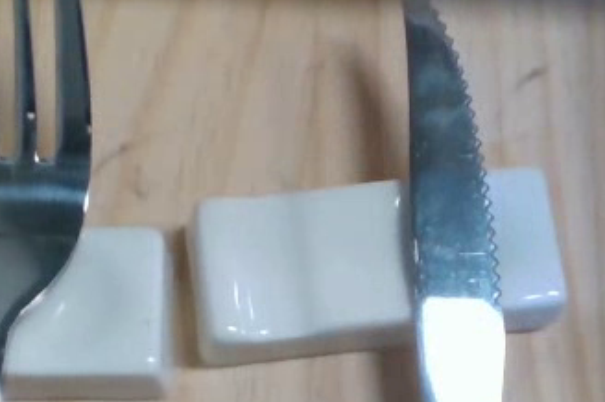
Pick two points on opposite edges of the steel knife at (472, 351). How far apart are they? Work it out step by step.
Actual span ≈ 1.8 cm
Endpoints: (418, 356), (504, 349)
Span in pixels = sqrt((504 - 418)^2 + (356 - 349)^2) = 86 px
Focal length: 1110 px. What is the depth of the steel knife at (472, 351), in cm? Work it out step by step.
Depth = focal length * actual span / span in pixels = 1110 * 1.8 / 86 = 23.2 cm
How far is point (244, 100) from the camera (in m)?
0.253
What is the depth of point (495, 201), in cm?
23.1
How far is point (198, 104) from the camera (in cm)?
25.2
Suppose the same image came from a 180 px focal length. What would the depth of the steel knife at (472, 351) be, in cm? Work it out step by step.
Depth = focal length * actual span / span in pixels = 180 * 1.8 / 86 = 3.8 cm
